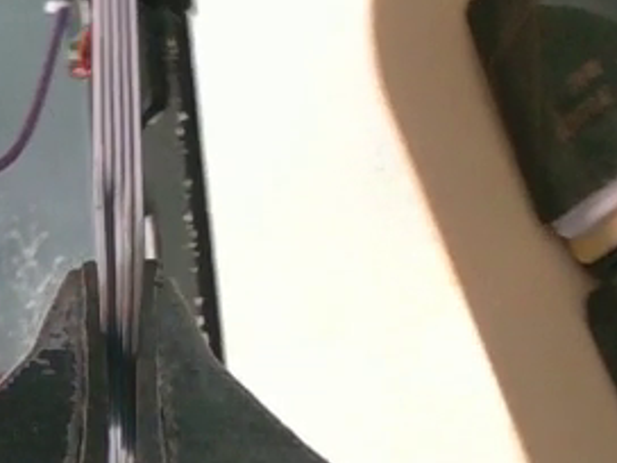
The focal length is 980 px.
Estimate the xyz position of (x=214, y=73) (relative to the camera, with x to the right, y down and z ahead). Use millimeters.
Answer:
(-38, -63, 390)

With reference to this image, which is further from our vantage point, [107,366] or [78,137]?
[78,137]

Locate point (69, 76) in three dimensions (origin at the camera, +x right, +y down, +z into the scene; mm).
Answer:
(-139, -91, 554)

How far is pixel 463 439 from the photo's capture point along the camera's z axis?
0.26 meters

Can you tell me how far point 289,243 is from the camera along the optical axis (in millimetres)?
342

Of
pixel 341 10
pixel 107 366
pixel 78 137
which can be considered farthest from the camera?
pixel 78 137

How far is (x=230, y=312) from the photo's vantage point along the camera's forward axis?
38.4 centimetres

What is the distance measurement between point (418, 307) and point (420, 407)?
2.7 cm

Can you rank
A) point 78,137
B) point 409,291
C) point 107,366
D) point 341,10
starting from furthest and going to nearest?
point 78,137 > point 341,10 > point 409,291 > point 107,366

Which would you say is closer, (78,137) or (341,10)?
(341,10)

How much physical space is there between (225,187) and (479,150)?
0.619ft

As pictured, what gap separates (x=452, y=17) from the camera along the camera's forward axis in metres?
0.22

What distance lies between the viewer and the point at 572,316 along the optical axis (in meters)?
0.20

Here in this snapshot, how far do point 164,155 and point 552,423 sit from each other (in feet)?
0.91

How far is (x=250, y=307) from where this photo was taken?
370mm

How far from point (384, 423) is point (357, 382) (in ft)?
0.06

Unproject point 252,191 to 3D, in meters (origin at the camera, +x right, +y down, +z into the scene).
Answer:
(-0.022, -0.015, 0.365)

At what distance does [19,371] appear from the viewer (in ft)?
0.32

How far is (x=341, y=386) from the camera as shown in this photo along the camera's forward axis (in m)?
0.32

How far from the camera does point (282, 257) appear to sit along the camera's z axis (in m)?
0.35

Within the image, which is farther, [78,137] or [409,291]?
[78,137]

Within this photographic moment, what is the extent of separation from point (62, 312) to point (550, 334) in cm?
10.7

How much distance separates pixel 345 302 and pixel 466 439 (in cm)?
6.3
